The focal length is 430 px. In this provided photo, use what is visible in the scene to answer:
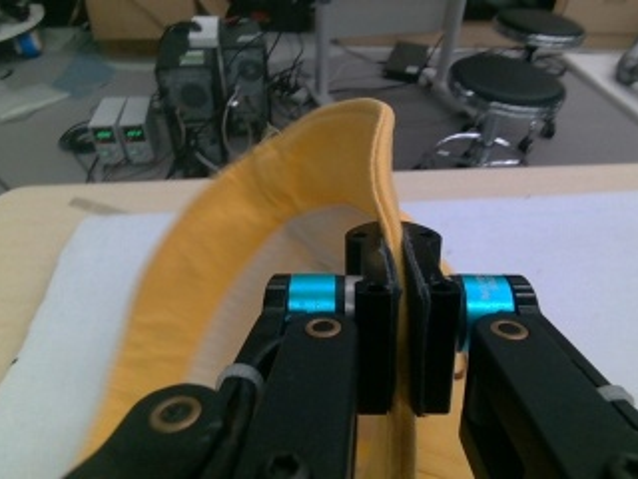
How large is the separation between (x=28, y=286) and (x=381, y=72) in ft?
7.025

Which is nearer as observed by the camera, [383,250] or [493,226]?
[383,250]

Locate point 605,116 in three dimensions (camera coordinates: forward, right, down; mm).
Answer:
(1933, 1343, -576)

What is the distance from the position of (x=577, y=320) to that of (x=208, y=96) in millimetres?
1314

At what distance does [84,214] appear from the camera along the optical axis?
39.7 cm

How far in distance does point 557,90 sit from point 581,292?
3.319 feet

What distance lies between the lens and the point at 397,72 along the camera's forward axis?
2.136 m

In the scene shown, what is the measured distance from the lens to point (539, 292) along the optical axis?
1.013ft

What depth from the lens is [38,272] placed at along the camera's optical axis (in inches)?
13.63

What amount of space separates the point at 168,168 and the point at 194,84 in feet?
1.096

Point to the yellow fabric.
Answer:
(310, 164)

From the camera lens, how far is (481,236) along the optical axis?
35.3cm

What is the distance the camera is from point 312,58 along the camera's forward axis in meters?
2.297

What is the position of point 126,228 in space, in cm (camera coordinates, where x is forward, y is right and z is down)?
(35.7, -15.4, -0.9)

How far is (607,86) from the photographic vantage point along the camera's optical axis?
6.846 ft

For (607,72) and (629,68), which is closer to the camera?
(629,68)

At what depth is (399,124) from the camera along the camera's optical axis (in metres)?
1.823

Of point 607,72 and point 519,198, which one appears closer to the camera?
point 519,198
